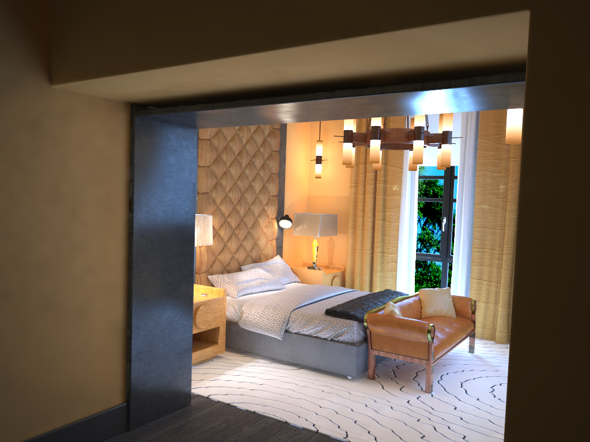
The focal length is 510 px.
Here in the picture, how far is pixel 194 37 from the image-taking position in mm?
2284

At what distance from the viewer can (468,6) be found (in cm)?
164

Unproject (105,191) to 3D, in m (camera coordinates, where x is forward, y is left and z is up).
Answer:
(3.23, 1.20, 0.25)

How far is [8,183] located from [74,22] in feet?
3.07

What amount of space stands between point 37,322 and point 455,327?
12.5 ft

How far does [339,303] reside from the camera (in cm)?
524

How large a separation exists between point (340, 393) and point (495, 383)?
1.48 meters

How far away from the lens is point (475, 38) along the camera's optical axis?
1.83 meters

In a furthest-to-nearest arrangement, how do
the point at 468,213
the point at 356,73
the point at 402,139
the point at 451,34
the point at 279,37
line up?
the point at 468,213 → the point at 402,139 → the point at 356,73 → the point at 279,37 → the point at 451,34

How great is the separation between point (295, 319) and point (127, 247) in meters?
1.99

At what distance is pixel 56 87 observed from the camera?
2.91 metres

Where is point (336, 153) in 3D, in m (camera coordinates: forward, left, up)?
(7.32, -0.60, 1.12)

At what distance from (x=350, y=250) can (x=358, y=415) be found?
341cm

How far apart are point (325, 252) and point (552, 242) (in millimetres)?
5952

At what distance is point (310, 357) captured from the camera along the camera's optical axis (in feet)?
15.6

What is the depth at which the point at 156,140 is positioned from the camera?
350 centimetres

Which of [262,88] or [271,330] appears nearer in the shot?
[262,88]

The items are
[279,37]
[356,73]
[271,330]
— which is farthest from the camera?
[271,330]

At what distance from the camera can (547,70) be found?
5.00 ft

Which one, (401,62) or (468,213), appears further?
(468,213)

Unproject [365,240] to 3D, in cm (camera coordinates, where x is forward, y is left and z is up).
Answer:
(688, -94, -12)

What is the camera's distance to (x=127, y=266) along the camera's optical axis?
134 inches

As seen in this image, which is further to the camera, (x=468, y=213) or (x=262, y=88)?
(x=468, y=213)
